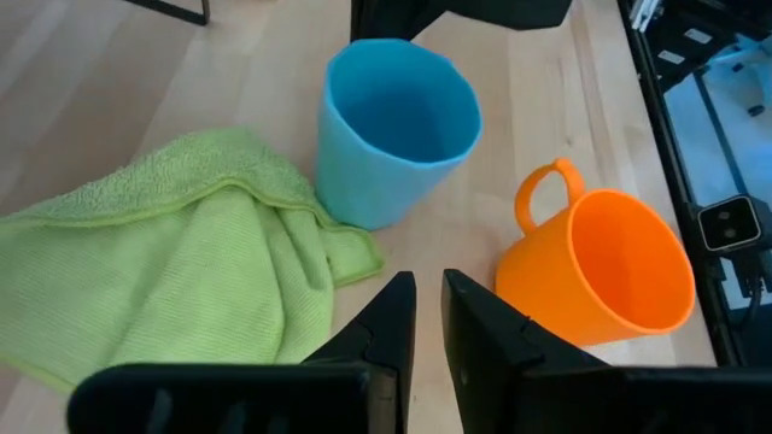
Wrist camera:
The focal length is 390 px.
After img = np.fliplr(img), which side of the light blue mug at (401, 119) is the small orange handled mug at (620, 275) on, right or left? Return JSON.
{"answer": "left"}
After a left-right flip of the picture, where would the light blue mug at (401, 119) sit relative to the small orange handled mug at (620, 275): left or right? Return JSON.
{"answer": "right"}
